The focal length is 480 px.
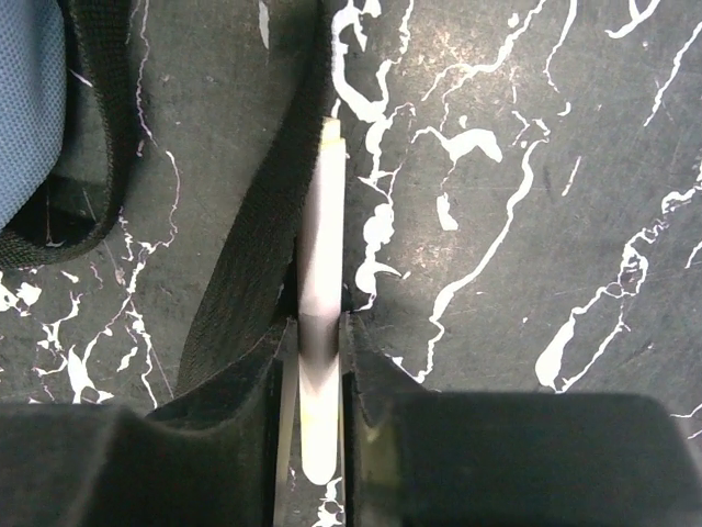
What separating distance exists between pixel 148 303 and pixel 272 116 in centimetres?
7.0

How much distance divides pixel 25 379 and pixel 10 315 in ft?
0.08

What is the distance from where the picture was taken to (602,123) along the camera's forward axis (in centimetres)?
12.9

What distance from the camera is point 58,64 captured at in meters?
0.11

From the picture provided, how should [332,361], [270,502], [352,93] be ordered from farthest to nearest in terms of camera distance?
[332,361] > [352,93] > [270,502]

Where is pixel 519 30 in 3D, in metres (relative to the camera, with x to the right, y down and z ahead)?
(0.042, -0.058, 0.119)

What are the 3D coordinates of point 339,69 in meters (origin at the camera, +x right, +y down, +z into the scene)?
(-0.003, -0.049, 0.122)

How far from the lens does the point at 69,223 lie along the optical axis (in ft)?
0.44

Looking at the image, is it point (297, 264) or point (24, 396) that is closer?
point (297, 264)

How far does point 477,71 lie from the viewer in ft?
0.40

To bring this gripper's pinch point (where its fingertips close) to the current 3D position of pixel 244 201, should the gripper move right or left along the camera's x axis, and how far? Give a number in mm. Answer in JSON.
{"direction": "left", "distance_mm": 20}

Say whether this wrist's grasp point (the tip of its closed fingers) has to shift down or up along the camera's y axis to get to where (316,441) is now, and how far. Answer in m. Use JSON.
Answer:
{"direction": "down", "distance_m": 0.041}

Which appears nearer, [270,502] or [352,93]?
[270,502]

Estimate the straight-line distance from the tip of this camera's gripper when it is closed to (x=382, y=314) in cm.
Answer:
2.1

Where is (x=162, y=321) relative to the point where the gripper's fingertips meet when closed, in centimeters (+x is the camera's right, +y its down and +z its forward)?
(-4.9, -0.1, 0.1)

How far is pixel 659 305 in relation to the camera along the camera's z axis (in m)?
0.15

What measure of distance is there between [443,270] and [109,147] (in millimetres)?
99

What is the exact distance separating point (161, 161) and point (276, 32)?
0.05 metres

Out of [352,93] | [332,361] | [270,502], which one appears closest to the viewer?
[270,502]

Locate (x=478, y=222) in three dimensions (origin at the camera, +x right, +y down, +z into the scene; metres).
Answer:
(0.037, -0.012, 0.139)

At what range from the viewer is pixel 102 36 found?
111 millimetres

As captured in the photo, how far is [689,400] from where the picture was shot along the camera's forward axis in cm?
16.9

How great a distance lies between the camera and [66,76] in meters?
0.12

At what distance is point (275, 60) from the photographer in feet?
0.40

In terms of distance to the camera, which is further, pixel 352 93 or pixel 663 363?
pixel 663 363

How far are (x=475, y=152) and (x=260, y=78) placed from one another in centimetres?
6.1
